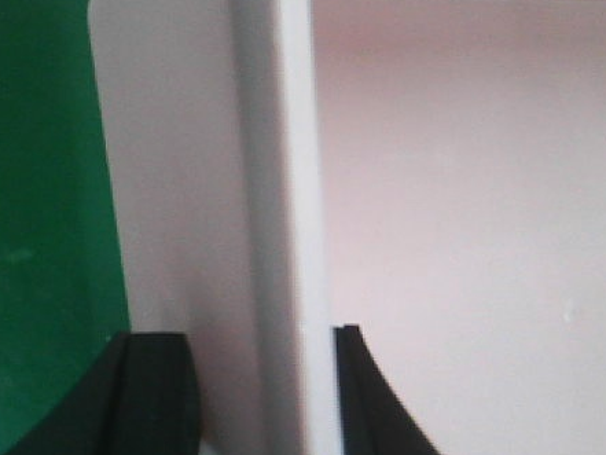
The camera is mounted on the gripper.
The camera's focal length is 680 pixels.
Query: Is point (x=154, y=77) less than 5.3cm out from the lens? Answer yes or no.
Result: no
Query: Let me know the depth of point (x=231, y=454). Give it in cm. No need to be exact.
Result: 11cm
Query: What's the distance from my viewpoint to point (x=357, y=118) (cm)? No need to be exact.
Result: 21cm
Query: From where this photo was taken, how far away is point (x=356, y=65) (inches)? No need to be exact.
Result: 8in
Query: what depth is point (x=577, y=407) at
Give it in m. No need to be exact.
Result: 0.24m
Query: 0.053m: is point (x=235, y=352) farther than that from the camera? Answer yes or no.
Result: yes
